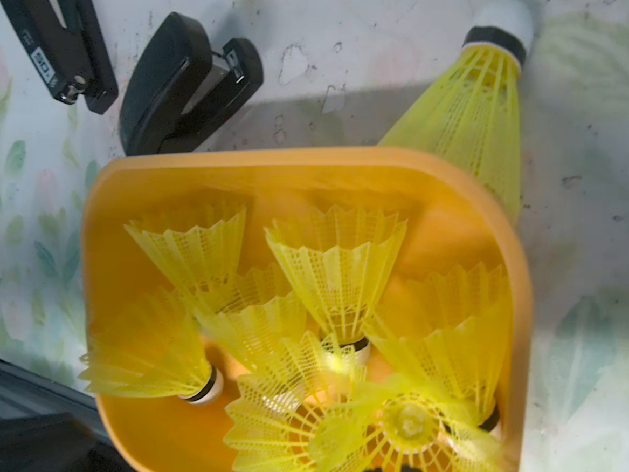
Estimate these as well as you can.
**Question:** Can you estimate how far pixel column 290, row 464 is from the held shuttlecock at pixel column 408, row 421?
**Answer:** 2.3in

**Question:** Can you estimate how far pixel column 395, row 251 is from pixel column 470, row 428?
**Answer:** 3.1in

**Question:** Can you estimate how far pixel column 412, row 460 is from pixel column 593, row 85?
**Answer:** 6.7in

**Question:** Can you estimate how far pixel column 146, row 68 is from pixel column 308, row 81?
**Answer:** 3.6in

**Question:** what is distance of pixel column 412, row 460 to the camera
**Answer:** 6.0in

